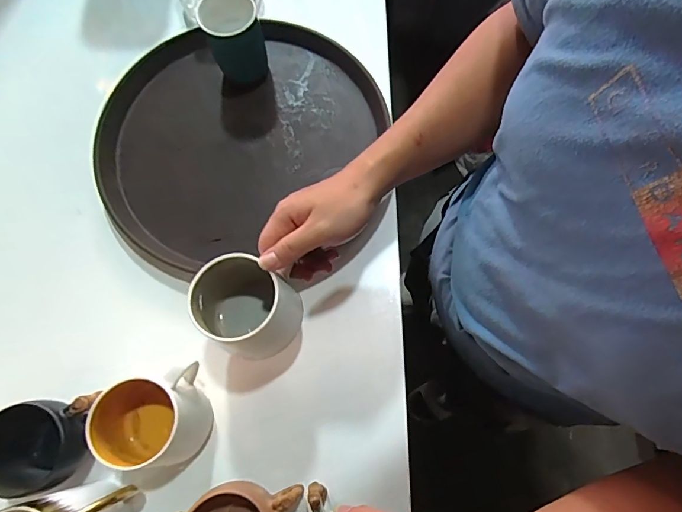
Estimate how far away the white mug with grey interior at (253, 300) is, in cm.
38.2
